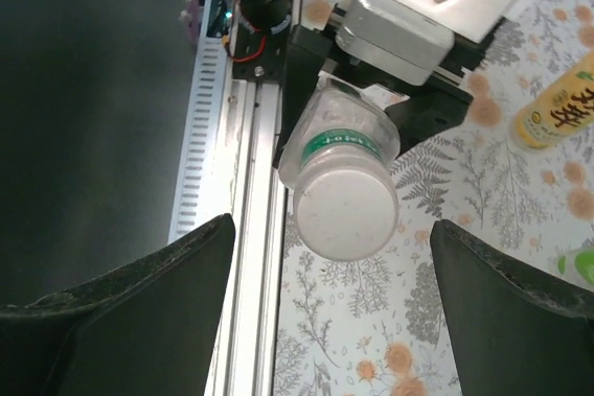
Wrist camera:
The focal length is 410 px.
<question>If the white cap near [345, 202] were picked up and set down right beside the amber bottle near [586, 97], would it have moved mostly away from the camera or toward the camera?</question>
<answer>away from the camera</answer>
<question>Were the wrist camera rolled upside down about its lens axis, would the amber bottle near [586, 97] show up to the left or right of the white cap near [345, 202]?</question>
<answer>left</answer>
<question>If a point cloud filter discards everything nearer than a cutoff distance, which of the white cap near [345, 202] or the amber bottle near [586, 97] could survive while the other is cut?</question>
<answer>the amber bottle</answer>
<question>In the camera image, the amber bottle near [586, 97] is absent from which side of the white cap near [345, 202]: left or right?</question>
<answer>left</answer>
